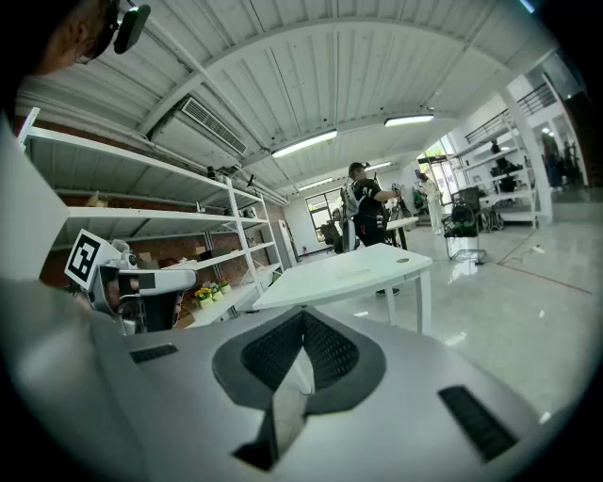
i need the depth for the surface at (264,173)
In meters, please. It's roughly 3.686 meters from the lens.
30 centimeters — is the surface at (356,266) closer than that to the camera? Nope.
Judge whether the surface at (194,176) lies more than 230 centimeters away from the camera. Nope.
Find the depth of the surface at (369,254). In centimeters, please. Somewhere near 86.2 centimeters.
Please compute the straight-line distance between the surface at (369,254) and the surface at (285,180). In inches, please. roughly 168.9 inches
